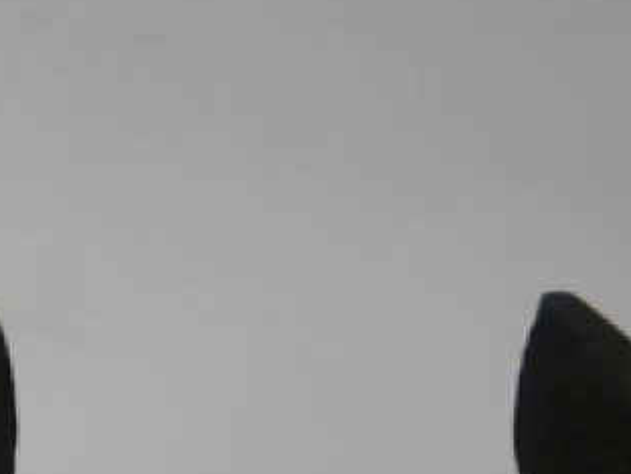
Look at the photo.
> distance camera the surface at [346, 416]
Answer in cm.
35.3 centimetres
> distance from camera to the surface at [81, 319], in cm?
36.6 centimetres
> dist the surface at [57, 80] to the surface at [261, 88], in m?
0.089 metres
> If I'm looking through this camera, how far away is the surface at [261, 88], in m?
0.434 metres
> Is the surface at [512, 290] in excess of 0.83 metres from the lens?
No
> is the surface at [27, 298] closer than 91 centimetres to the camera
Yes
